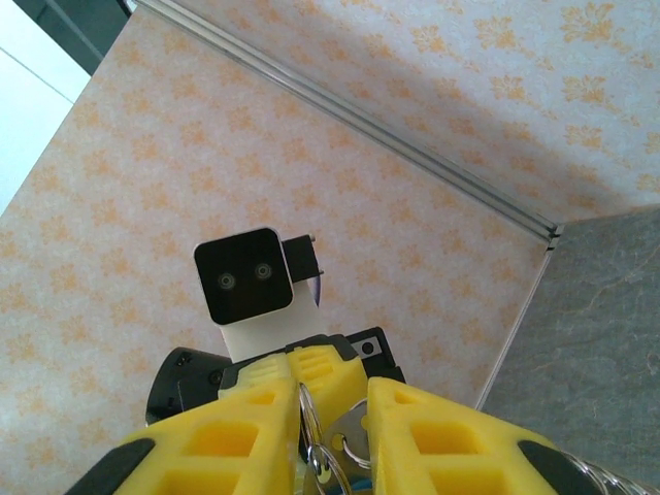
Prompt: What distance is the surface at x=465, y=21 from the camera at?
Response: ~46.4 centimetres.

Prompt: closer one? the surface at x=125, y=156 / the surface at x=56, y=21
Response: The surface at x=125, y=156.

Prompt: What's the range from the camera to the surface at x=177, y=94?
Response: ~78.0 centimetres.

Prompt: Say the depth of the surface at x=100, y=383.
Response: ~73.3 centimetres.

